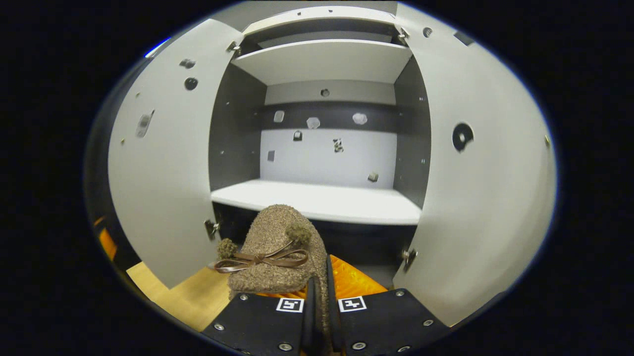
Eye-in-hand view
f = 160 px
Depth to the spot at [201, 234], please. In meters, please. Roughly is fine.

about 0.29 m

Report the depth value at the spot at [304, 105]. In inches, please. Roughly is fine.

about 20 in

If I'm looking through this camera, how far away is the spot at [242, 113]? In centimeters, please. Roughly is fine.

about 43 cm

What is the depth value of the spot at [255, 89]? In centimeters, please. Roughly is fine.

about 45 cm

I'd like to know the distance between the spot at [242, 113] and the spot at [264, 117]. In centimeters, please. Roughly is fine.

about 12 cm

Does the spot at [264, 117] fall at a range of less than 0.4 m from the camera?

nope

